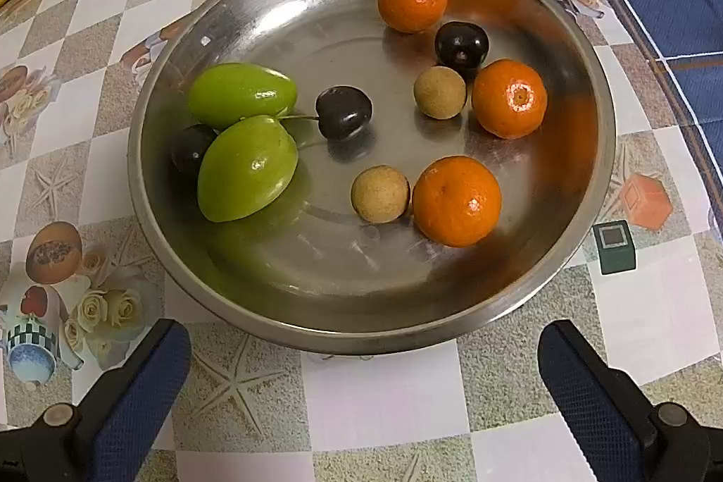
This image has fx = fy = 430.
1. Which lies at a shorter distance from the camera: the metal bowl or the mandarin at (x=455, y=203)?
mandarin
2. Compared to 1 inch, is the mandarin at (x=455, y=203) wider? Reply YES or NO.
YES.
3. Using depth, how far is the metal bowl at (x=298, y=273) from the mandarin at (x=455, y=203), in inches? Round it.
3
